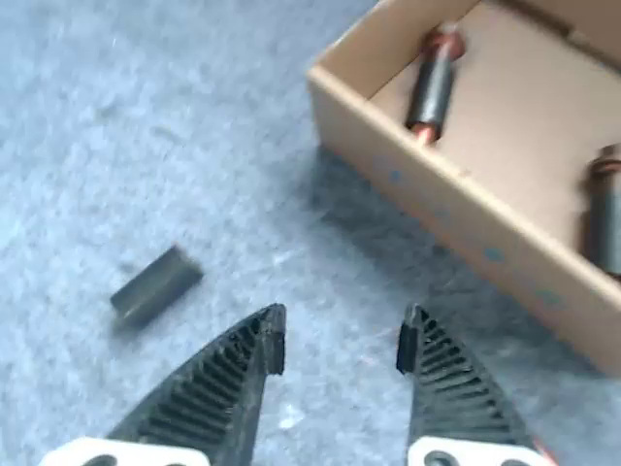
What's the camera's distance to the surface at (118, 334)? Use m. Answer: 0.179
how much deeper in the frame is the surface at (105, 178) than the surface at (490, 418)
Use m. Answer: 0.122
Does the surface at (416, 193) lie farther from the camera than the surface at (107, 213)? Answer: No.
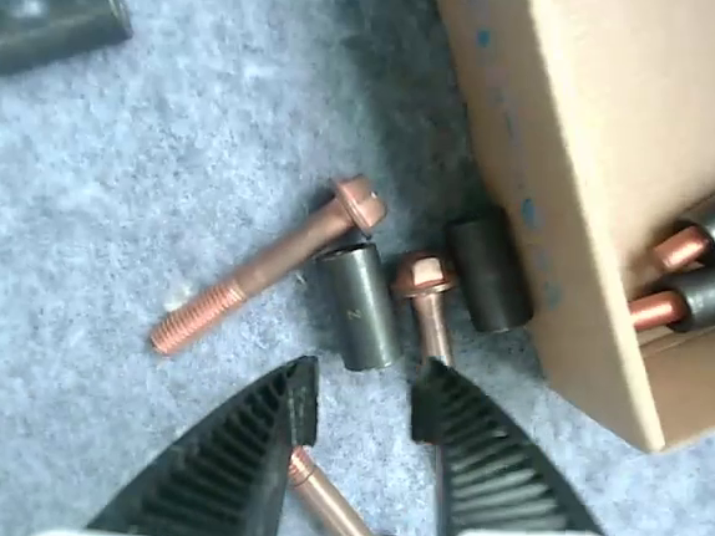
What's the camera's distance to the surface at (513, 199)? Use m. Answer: 0.152
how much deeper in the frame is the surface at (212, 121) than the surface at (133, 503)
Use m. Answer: 0.075
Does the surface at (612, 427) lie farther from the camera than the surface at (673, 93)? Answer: No.
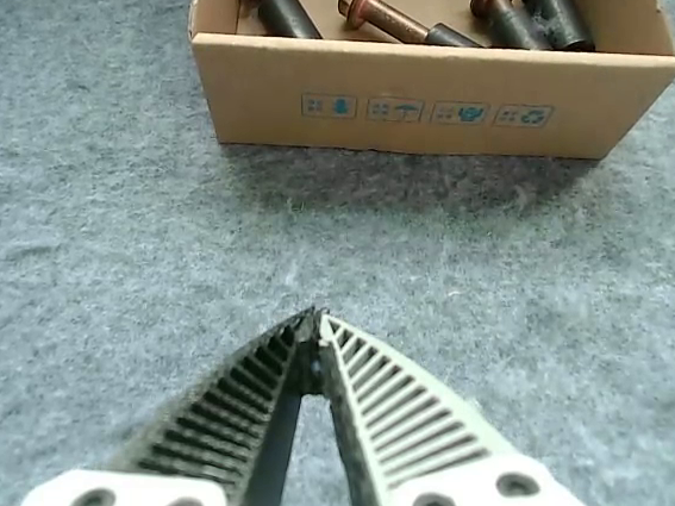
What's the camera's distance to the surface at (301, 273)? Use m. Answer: 0.183
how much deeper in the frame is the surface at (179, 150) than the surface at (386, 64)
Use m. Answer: 0.040
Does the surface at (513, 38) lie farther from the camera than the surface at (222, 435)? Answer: Yes.
